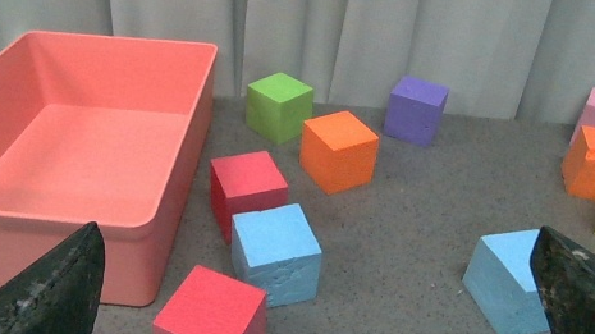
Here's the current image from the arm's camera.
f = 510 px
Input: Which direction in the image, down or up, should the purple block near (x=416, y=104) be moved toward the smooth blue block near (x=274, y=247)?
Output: Down
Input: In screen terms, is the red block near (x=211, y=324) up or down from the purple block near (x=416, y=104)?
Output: Down
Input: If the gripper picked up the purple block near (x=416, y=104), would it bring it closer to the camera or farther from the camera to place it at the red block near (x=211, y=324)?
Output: Closer
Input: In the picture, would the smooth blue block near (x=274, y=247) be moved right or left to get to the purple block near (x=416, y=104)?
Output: Right
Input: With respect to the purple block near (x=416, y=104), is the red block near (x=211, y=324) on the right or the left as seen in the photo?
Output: Left
